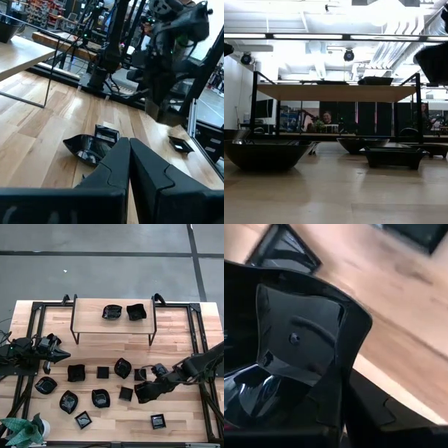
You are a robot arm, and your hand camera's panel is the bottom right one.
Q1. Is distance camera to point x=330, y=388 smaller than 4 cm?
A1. No.

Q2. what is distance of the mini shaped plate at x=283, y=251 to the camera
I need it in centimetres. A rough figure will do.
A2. 22 cm.

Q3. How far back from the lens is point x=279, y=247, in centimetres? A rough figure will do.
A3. 22 cm.

